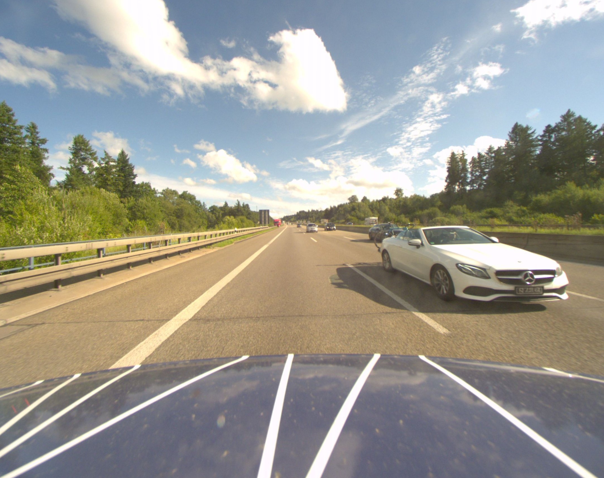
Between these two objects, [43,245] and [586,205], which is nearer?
[43,245]

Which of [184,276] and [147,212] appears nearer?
[184,276]

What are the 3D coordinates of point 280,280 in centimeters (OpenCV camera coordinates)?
(-62, 120, 746)

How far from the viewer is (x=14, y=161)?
4515 centimetres

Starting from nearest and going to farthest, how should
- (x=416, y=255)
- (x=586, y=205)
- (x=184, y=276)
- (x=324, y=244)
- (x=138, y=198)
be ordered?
(x=416, y=255) → (x=184, y=276) → (x=324, y=244) → (x=586, y=205) → (x=138, y=198)

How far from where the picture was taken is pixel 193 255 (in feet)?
44.6

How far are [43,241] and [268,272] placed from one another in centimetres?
1158

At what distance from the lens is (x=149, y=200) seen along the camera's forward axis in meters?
66.7

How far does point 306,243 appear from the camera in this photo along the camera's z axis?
20540mm

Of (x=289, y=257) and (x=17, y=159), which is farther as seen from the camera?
(x=17, y=159)

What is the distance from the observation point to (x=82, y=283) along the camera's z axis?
7058 mm

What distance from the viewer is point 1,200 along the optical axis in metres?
41.8

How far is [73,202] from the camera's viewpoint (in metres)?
24.5

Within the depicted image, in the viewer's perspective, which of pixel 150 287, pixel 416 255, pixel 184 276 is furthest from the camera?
pixel 184 276

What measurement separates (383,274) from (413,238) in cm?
149

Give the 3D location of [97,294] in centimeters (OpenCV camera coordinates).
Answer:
(-504, 136, 613)

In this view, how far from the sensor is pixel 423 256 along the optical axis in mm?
6235

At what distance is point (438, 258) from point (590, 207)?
78137mm

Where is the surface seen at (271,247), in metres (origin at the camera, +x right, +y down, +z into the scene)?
(-2.22, 0.59, 18.10)

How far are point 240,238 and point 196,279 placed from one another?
61.0 ft

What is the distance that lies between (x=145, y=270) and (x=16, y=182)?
46.8m

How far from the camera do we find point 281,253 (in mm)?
14536

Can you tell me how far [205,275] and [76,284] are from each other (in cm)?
346
